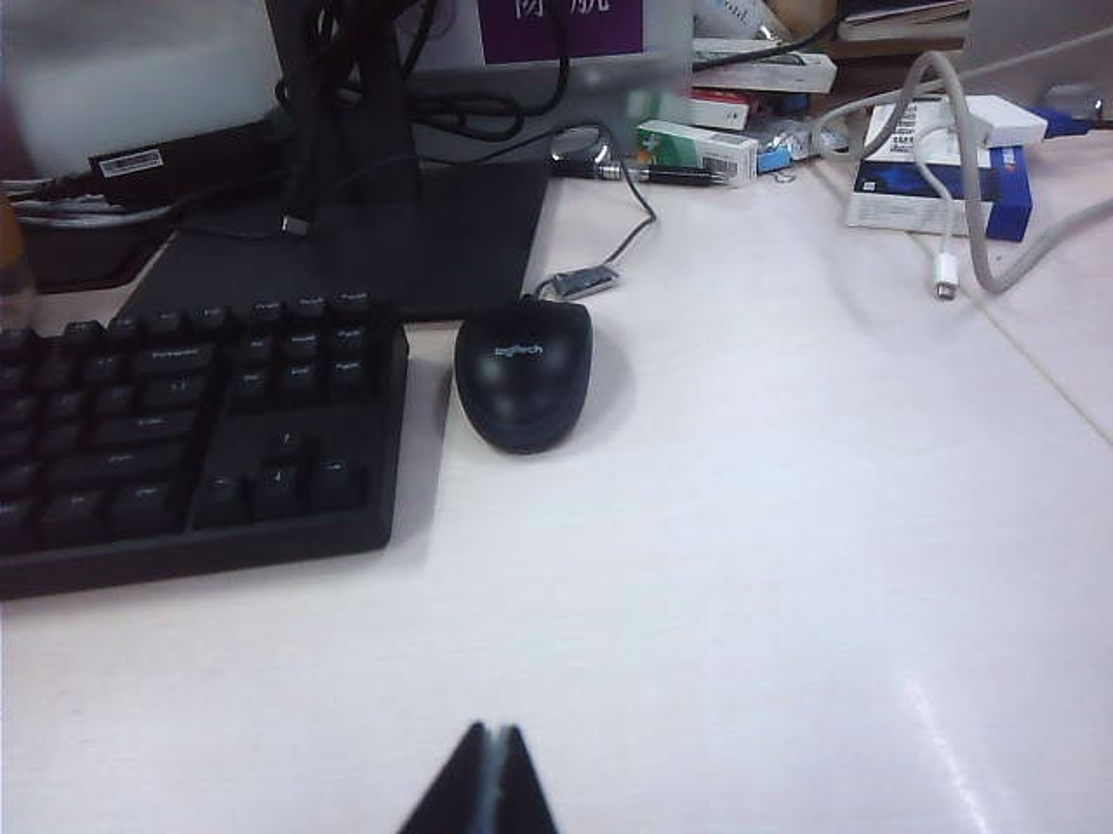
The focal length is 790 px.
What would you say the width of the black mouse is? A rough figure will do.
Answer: 0.06 meters
